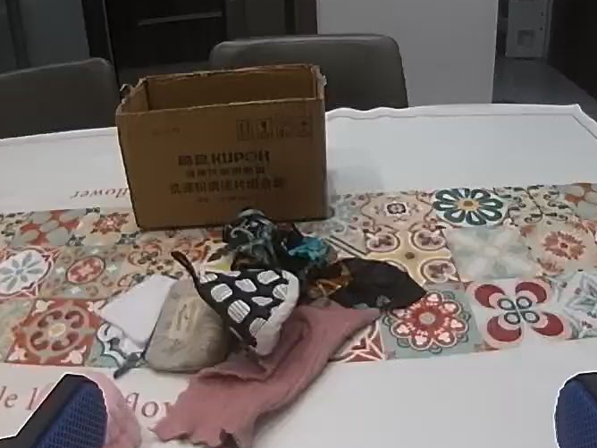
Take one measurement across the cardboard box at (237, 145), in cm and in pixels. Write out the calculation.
Physical size ≈ 23.1 cm
Edge pixels: (122, 153), (324, 140)
Size in pixels = √((324 - 122)² + (153 - 140)²) = 202 px
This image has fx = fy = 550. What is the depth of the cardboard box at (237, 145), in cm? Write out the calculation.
Depth = focal length · physical size / size in pixels = 550 · 23.1 / 202 = 62.9 cm
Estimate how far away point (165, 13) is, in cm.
347.0
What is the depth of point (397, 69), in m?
1.016
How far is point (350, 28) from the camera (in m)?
1.710
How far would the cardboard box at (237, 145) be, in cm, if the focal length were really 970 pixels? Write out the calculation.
Depth = focal length · physical size / size in pixels = 970 · 23.1 / 202 = 110.9 cm
